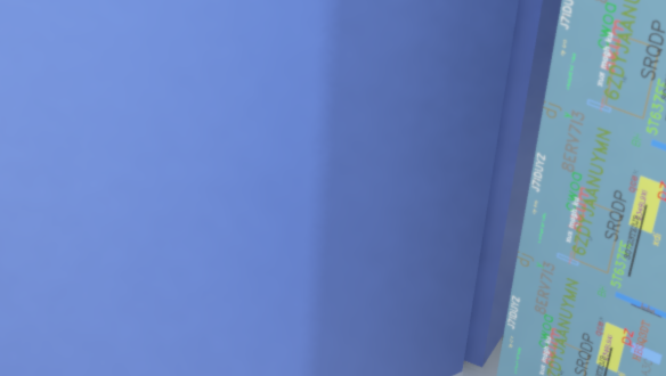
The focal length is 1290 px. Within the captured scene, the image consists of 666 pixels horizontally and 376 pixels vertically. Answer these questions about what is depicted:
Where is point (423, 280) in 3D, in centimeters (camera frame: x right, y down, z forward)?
(4.0, 4.1, 57.5)

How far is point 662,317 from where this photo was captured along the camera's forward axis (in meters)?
0.386

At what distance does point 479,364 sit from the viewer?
63.1 centimetres

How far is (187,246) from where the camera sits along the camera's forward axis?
0.480m

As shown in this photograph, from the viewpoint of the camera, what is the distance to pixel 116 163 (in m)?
0.441

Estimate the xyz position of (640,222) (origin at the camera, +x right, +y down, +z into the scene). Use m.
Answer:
(0.090, 0.010, 0.374)

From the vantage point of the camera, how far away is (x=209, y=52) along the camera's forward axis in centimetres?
43.9

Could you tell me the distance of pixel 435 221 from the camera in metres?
0.558

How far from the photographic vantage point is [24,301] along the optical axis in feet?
1.473

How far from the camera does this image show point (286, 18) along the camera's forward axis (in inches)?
17.73

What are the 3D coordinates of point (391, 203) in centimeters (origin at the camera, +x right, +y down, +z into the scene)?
(2.4, 0.6, 53.5)

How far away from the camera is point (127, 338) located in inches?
19.18
